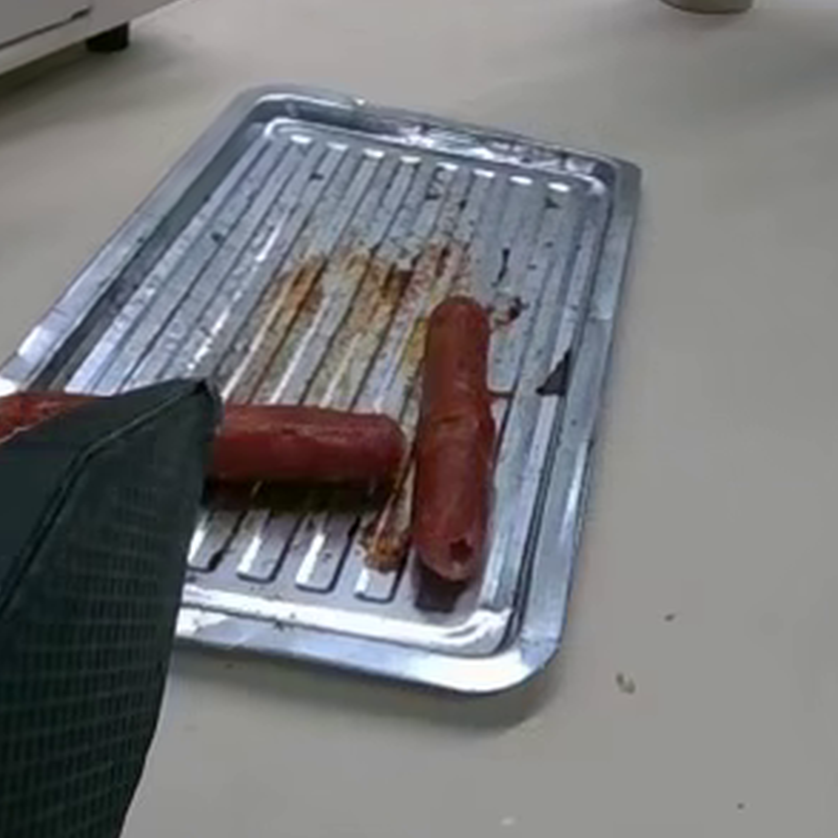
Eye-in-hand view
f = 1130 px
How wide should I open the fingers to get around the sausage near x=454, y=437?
About 1.7 cm.
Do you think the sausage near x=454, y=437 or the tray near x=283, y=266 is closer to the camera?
The sausage.
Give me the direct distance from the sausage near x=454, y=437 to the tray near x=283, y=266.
About 9.7 cm.
